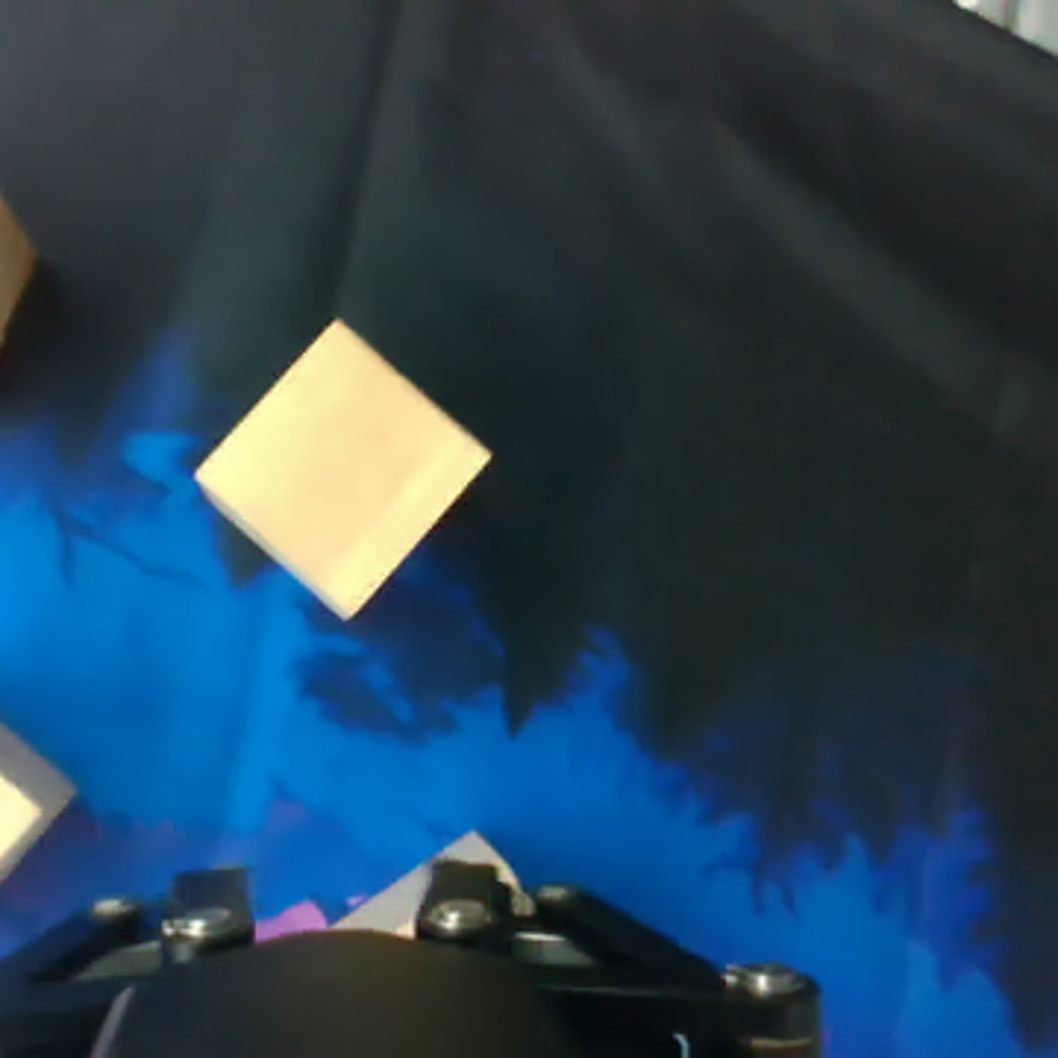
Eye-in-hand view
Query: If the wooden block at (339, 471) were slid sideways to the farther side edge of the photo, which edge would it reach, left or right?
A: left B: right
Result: B
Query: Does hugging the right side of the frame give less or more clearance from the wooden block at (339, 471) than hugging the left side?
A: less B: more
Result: B
